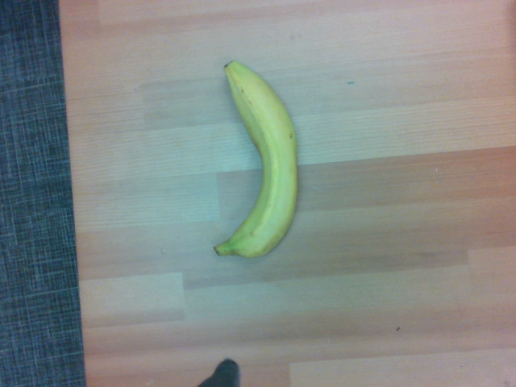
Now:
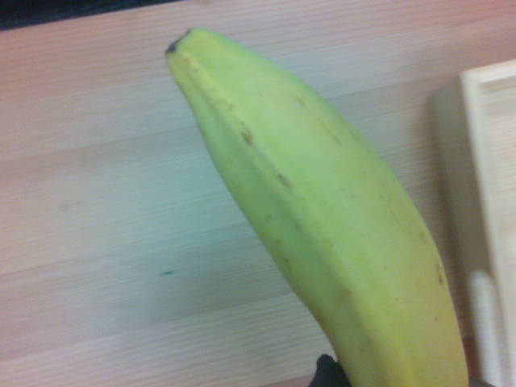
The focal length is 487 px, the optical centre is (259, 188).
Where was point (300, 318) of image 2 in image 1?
[430, 117]
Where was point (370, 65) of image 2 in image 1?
out of view
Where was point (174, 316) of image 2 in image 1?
[354, 108]
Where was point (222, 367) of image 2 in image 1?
[380, 140]
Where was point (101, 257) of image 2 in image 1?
[316, 69]
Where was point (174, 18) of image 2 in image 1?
out of view
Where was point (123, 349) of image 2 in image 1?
[325, 123]
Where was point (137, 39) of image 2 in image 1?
out of view
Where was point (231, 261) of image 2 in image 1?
[391, 80]
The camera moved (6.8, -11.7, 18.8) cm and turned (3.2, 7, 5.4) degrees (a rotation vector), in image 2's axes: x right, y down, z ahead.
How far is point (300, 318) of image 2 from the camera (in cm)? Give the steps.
Match in image 1: (430, 117)
Lens distortion: small
Corrected for the turn = (430, 117) rotated by (-3.2, -7, -5.4) degrees = (359, 134)
Shift in y = 134 - 318 = -184 px
Pixels from centre = 134 - 188 = -54 px
Depth = (focal length * move down - pixels from centre * move ahead) / shift = (487 * (-11.7) - (-54) * 18.8) / (-184) = (-5697.9 - (-1015.2)) / (-184) = -4682.7 / (-184) = 25.4 cm
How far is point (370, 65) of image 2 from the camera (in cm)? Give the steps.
Match in image 1: out of view, so can't triangulate
Depth by eye ≈ 26.8 cm
